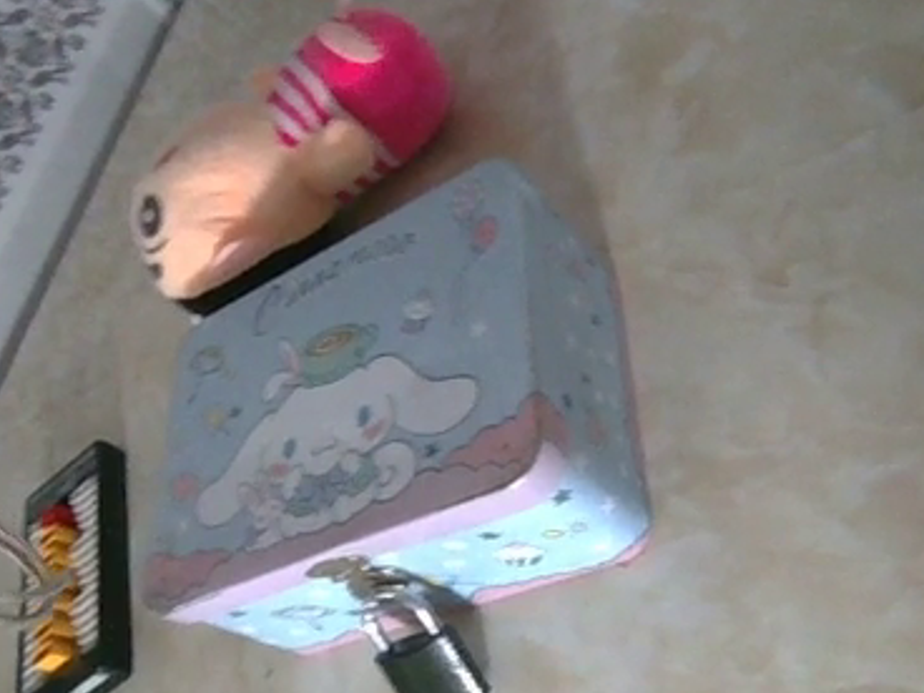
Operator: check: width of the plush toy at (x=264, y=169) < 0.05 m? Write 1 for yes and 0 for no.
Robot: 0
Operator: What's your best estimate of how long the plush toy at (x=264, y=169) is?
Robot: 17.0 cm.
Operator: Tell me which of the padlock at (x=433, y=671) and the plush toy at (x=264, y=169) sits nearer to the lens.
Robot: The padlock.
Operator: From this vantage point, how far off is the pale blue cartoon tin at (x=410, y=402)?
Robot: 31.7 cm.
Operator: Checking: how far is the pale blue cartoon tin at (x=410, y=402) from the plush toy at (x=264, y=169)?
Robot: 19.1 cm.
